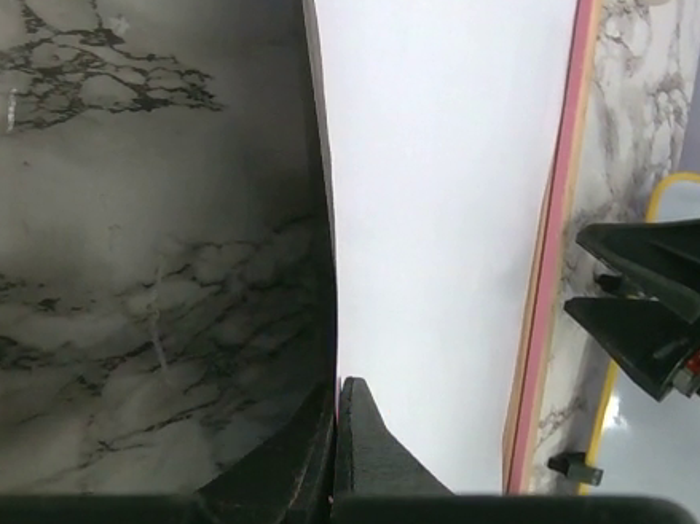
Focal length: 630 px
[request] If you measured straight from point column 47, row 300 to point column 211, row 120 with a ruler, what would you get?
[reply] About 7.2 centimeters
[request] Point column 169, row 8 is how far from point column 404, row 86?
[reply] About 10.7 centimeters
[request] What's the distance between point column 180, row 457 and point column 86, row 250?
[reply] About 7.7 centimeters
[request] Between point column 211, row 120 and point column 47, row 300, what's closest to the camera?
[reply] Point column 47, row 300
